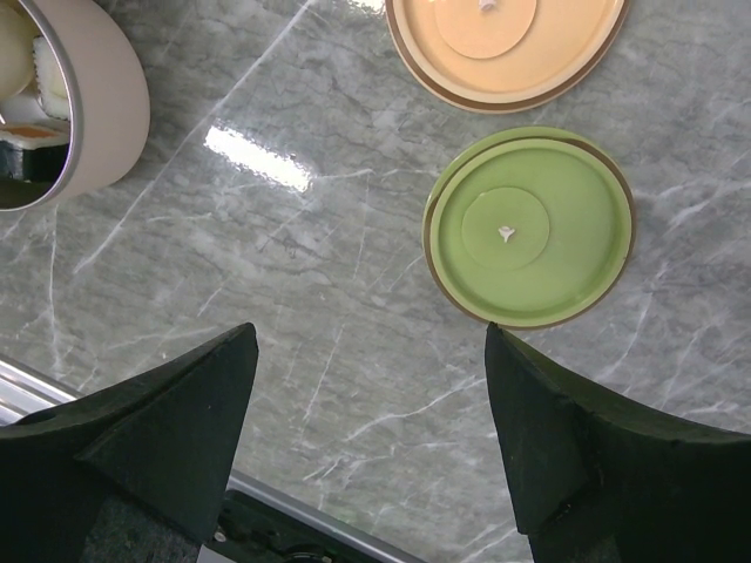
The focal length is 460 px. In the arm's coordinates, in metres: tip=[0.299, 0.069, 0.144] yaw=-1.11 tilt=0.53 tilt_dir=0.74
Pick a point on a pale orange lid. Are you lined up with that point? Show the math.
Pale orange lid: pixel (505, 47)
Spot straight below the gripper: (413, 229)
Gap right in the image: about 0.044 m
Gap up in the image: about 0.095 m
Image right, in the arm's axes = (cos(yaw), sin(yaw)) = (cos(-1.11), sin(-1.11)) = (0.445, -0.896)
Image up, in the arm's axes = (-sin(yaw), cos(yaw)) = (0.896, 0.445)
Move = gap right * image right + gap up * image up = 0.044 * (0.445, -0.896) + 0.095 * (0.896, 0.445) = (0.105, 0.003) m
Goal = tip + move = (0.299, 0.069) + (0.105, 0.003) = (0.404, 0.072) m
Length of the move = sqrt(0.105^2 + 0.003^2) = 0.105 m
Lined up (within 0.02 m)? 0.105 >= 0.02, so no
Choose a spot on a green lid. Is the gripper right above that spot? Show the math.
Green lid: pixel (528, 229)
Spot straight below the gripper: (413, 229)
Gap right in the image: about 0.063 m
Gap up in the image: about 0.006 m
Image right, in the arm's axes = (cos(yaw), sin(yaw)) = (cos(-1.11), sin(-1.11)) = (0.445, -0.896)
Image up, in the arm's axes = (-sin(yaw), cos(yaw)) = (0.896, 0.445)
Move = gap right * image right + gap up * image up = 0.063 * (0.445, -0.896) + 0.006 * (0.896, 0.445) = (0.033, -0.054) m
Goal = tip + move = (0.299, 0.069) + (0.033, -0.054) = (0.332, 0.015) m
Length of the move = sqrt(0.033^2 + (-0.054)^2) = 0.063 m
Lined up (within 0.02 m)? 0.063 >= 0.02, so no
